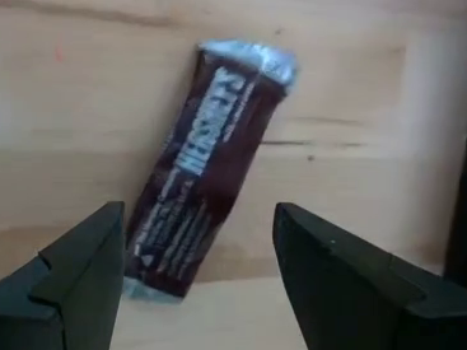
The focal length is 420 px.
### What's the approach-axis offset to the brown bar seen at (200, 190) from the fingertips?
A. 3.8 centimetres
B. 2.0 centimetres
B

